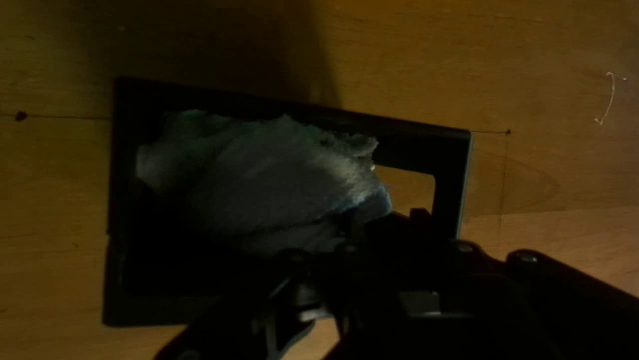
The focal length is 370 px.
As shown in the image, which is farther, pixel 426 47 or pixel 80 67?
pixel 426 47

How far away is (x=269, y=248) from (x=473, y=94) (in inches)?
9.33

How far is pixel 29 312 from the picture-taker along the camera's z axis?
8.92 inches

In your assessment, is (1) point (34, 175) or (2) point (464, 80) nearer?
(1) point (34, 175)

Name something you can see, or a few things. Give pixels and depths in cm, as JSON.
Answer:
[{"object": "cloth", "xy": [269, 175], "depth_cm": 16.6}]

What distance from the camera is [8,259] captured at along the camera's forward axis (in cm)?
21.9

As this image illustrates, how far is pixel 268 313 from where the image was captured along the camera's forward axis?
9.7 centimetres

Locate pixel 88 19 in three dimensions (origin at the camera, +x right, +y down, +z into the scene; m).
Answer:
(-0.137, -0.096, 0.216)

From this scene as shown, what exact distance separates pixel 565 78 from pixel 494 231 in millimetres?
159

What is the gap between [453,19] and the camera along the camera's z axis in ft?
0.97

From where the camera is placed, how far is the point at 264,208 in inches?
6.49

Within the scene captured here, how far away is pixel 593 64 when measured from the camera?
13.91 inches

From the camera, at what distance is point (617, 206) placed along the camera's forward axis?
39.6cm

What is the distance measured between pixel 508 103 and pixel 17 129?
1.193 feet

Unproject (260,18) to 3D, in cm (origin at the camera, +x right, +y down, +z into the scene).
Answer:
(-4.1, -11.0, 24.7)

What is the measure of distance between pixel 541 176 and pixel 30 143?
1.336ft

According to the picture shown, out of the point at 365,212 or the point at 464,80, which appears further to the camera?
the point at 464,80

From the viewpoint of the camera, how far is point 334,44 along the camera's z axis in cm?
26.6
